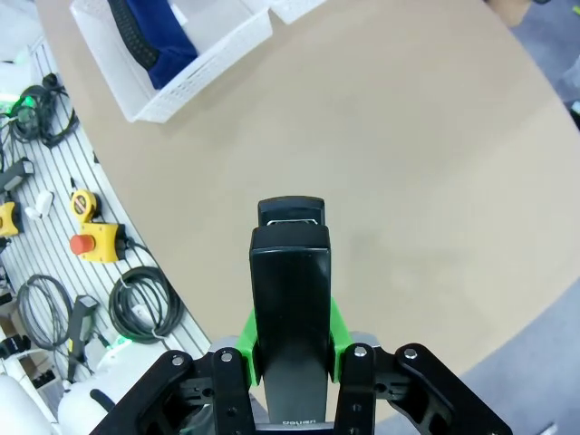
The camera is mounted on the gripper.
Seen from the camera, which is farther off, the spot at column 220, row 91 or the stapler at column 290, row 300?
That's the spot at column 220, row 91.
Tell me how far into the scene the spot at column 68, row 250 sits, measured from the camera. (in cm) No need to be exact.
It's roughly 62 centimetres from the lens.
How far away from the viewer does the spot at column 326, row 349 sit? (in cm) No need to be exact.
The depth is 12 centimetres.
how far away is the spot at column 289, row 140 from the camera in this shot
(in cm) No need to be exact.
Estimated at 39 centimetres.
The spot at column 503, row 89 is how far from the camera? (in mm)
It's about 336 millimetres away.
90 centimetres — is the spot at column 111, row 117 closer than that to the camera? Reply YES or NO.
YES
